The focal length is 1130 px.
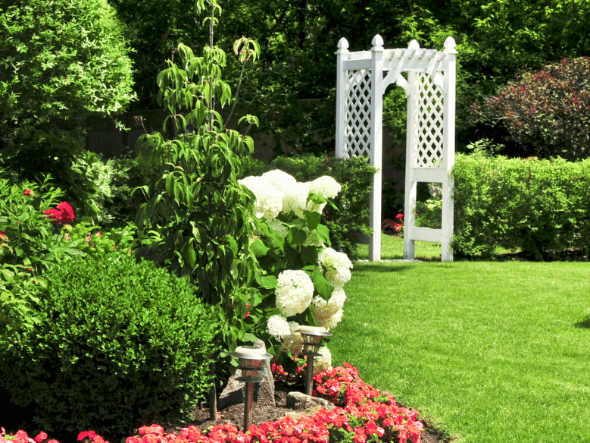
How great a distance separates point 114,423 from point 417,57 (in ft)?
29.3

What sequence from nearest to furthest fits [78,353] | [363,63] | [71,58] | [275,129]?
1. [78,353]
2. [71,58]
3. [363,63]
4. [275,129]

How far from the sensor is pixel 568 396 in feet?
20.4

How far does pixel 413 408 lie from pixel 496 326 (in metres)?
2.58

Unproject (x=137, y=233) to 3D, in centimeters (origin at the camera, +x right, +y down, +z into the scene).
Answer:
(-77, 6, 550)

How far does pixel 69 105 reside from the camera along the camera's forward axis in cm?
1106

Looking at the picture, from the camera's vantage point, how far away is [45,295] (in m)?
4.75

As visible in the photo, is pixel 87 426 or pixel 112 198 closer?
pixel 87 426

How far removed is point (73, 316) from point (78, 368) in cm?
22

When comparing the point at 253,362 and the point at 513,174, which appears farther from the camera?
the point at 513,174

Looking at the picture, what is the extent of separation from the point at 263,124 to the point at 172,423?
1215 centimetres

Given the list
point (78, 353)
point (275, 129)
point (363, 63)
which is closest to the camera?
point (78, 353)

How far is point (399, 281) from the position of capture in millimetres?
10588

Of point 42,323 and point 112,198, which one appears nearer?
point 42,323

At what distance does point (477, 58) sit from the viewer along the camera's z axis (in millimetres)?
17366

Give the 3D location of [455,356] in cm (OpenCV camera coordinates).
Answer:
(97, 82, 716)

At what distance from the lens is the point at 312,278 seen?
6.05 meters

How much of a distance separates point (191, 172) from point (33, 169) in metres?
7.00

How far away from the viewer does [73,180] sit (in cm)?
1193

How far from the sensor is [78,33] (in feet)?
34.9

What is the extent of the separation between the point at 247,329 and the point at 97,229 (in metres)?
0.94

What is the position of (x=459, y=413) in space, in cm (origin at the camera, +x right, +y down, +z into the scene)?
(80, 94, 577)

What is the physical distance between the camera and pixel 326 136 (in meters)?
17.5
